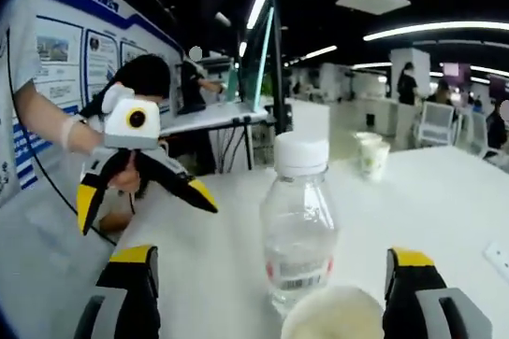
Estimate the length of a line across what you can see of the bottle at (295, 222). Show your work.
Real span: about 5.0 cm
Edges: (262, 226), (336, 218)
Span in pixels = sqrt((336 - 262)^2 + (226 - 218)^2) = 74 px
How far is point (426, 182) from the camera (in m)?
0.38
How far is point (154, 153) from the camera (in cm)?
24.0
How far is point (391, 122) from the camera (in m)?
3.19
